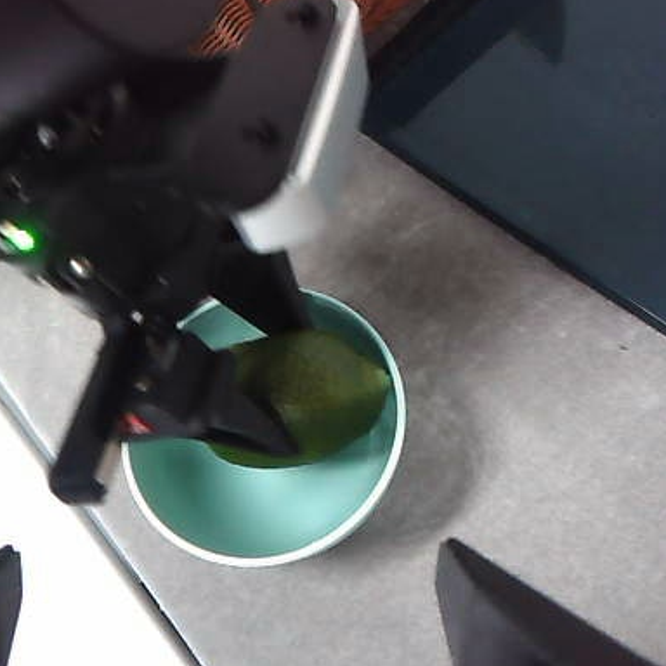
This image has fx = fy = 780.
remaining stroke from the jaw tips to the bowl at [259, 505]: 20.5 centimetres
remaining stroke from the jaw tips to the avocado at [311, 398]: 16.4 centimetres
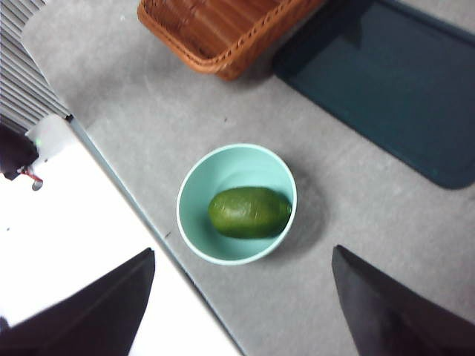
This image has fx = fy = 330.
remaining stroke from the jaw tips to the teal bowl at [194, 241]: 17.2 centimetres
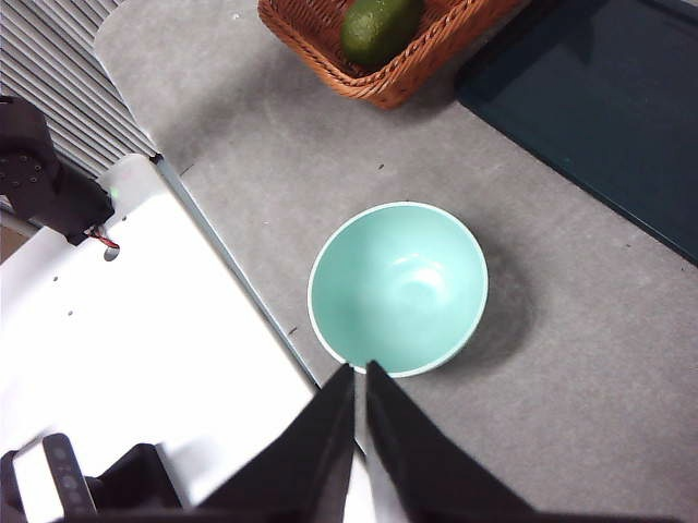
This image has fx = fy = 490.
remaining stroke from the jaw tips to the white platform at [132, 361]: 26.8 centimetres
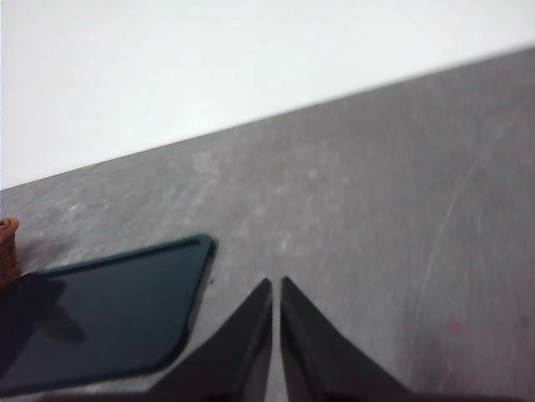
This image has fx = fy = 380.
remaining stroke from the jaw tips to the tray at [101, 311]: 19.3 centimetres
